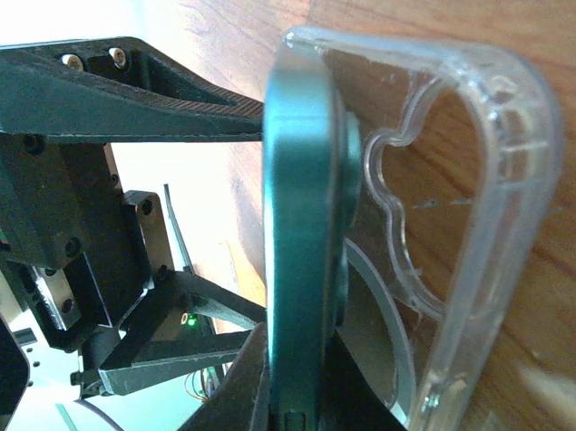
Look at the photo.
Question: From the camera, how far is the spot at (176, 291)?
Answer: 0.189 m

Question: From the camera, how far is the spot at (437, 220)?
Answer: 0.066 m

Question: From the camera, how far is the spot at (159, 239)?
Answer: 0.187 m

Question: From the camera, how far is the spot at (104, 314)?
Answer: 0.161 m

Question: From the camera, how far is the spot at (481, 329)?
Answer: 0.062 m

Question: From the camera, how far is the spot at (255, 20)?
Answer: 0.125 m

